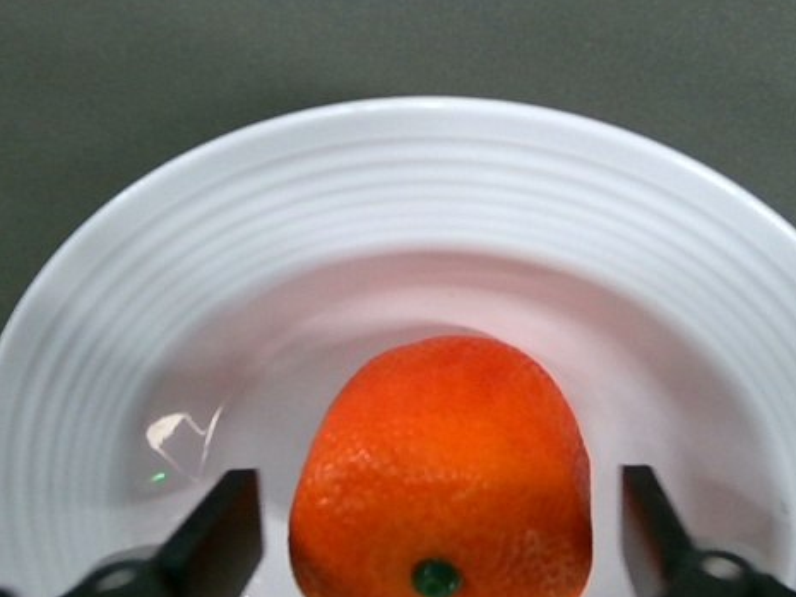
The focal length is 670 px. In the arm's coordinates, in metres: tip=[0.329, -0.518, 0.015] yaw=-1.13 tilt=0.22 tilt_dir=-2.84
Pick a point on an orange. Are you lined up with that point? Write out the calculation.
Orange: pixel (439, 517)
Spot straight below the gripper: (442, 514)
Gap right in the image: about 0.004 m
Gap up in the image: about 0.028 m
Image right, in the arm's axes = (cos(yaw), sin(yaw)) = (cos(-1.13), sin(-1.13)) = (0.427, -0.904)
Image up, in the arm's axes = (-sin(yaw), cos(yaw)) = (0.904, 0.427)
Move = gap right * image right + gap up * image up = 0.004 * (0.427, -0.904) + 0.028 * (0.904, 0.427) = (0.027, 0.008) m
Goal = tip + move = (0.329, -0.518) + (0.027, 0.008) = (0.356, -0.510) m
Length of the move = sqrt(0.027^2 + 0.008^2) = 0.028 m
Lined up (within 0.02 m)? 0.028 >= 0.02, so no
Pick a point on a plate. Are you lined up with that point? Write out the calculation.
Plate: pixel (180, 346)
Spot straight below the gripper: (442, 514)
Gap right in the image: about -0.057 m
Gap up in the image: about 0.048 m
Image right, in the arm's axes = (cos(yaw), sin(yaw)) = (cos(-1.13), sin(-1.13)) = (0.427, -0.904)
Image up, in the arm's axes = (-sin(yaw), cos(yaw)) = (0.904, 0.427)
Move = gap right * image right + gap up * image up = -0.057 * (0.427, -0.904) + 0.048 * (0.904, 0.427) = (0.019, 0.072) m
Goal = tip + move = (0.329, -0.518) + (0.019, 0.072) = (0.348, -0.446) m
Length of the move = sqrt(0.019^2 + 0.072^2) = 0.074 m
Lined up (within 0.02 m)? 0.074 >= 0.02, so no
